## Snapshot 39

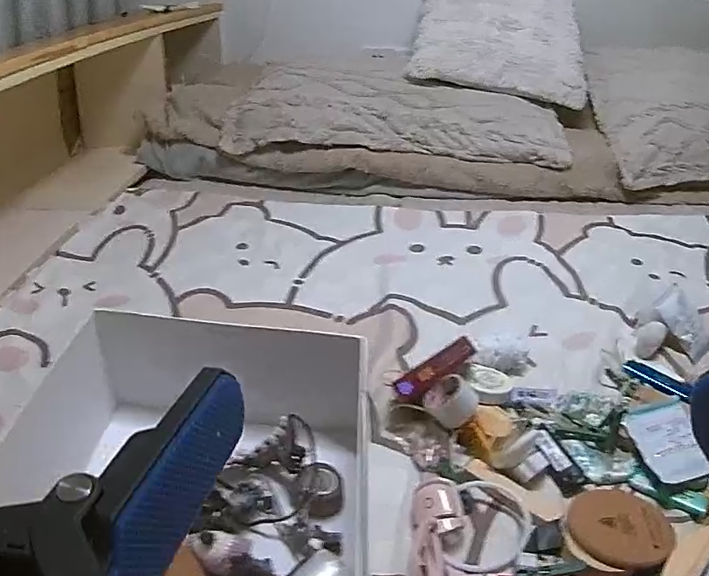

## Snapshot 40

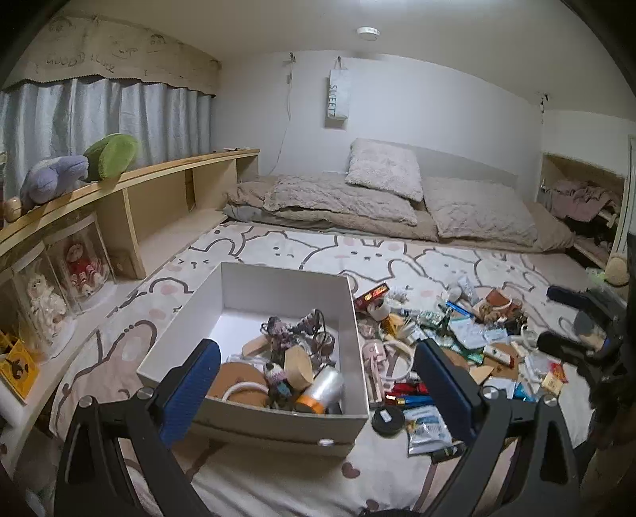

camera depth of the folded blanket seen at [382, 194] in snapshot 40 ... 106.5 cm
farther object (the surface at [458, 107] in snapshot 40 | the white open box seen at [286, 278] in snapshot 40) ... the surface at [458, 107] in snapshot 40
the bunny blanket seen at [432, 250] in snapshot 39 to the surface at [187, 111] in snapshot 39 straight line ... 58.5 cm
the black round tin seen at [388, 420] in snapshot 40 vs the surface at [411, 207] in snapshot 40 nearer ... the black round tin seen at [388, 420] in snapshot 40
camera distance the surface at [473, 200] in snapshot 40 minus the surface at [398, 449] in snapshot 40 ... 72.8 cm
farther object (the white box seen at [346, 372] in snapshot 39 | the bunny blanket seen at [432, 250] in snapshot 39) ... the bunny blanket
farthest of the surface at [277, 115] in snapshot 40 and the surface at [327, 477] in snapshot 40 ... the surface at [277, 115] in snapshot 40
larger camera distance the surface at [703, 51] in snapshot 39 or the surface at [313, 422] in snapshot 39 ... the surface at [703, 51] in snapshot 39
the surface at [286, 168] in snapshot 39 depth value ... 95.6 cm
